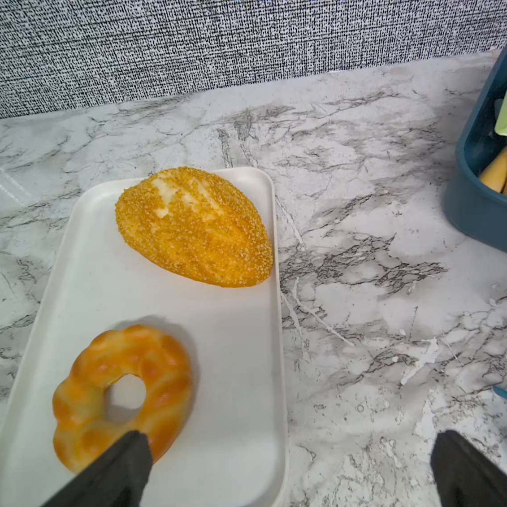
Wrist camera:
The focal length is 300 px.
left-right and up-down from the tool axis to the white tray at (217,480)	4.8 cm to the left and 13.0 cm down
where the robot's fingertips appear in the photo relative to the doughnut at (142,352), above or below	below
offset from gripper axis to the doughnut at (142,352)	11.0 cm to the left and 6.8 cm down
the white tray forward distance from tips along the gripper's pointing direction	6.5 cm
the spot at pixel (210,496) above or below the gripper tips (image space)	below
